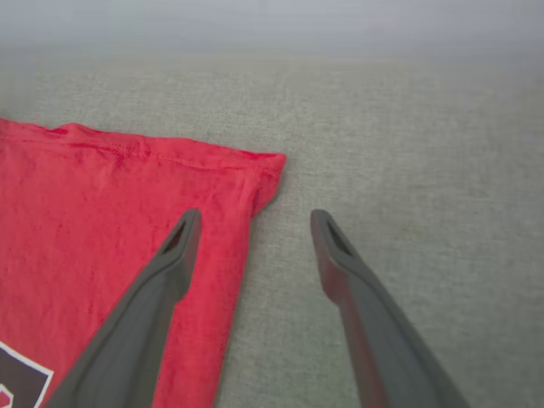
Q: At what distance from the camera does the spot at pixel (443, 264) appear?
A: Approximately 151 mm.
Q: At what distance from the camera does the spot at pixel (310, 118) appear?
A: Approximately 191 mm.
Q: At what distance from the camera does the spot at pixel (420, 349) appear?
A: Approximately 63 mm.
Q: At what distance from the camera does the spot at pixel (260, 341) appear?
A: Approximately 140 mm.
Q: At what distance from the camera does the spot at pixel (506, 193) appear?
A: Approximately 165 mm.
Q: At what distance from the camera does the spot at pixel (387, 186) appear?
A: Approximately 168 mm.
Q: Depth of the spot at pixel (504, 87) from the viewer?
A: Approximately 198 mm.
